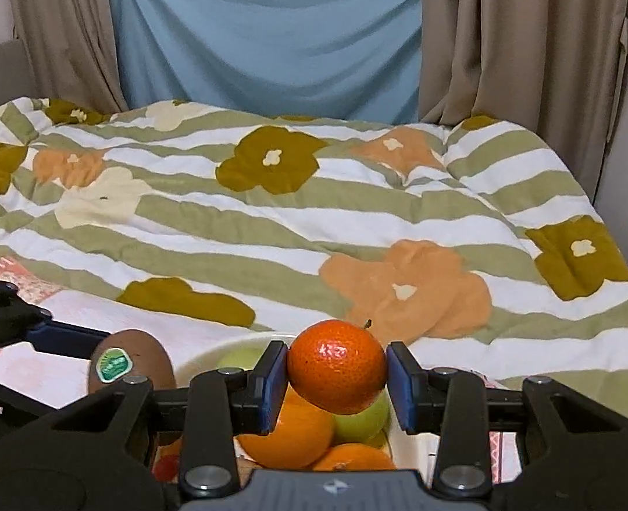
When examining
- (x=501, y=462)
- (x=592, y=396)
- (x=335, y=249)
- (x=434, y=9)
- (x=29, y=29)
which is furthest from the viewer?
(x=29, y=29)

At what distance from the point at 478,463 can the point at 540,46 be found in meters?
1.241

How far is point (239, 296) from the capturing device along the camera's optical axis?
2.238 feet

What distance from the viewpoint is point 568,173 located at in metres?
0.878

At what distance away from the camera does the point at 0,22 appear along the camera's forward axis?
3.969 feet

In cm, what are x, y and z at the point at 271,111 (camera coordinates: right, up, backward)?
(-15.4, 51.6, -150.2)

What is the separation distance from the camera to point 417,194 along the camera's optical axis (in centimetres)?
84.7

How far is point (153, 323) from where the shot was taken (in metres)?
0.399

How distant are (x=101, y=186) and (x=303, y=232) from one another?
0.539 m

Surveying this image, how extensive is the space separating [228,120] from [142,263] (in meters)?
0.523

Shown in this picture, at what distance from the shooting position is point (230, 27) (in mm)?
1358

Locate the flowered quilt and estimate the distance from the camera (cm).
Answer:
(270, 240), 78.9 cm

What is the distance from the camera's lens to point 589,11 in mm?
918

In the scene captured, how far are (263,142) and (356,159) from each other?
0.252 metres

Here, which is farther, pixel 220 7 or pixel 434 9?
pixel 220 7

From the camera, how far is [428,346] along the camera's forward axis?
60.4 cm

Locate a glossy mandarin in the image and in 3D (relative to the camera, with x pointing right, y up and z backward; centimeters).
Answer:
(336,365), at (0.6, -3.2, -12.3)

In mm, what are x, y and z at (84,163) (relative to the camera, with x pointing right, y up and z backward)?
(-617, 242, -1028)
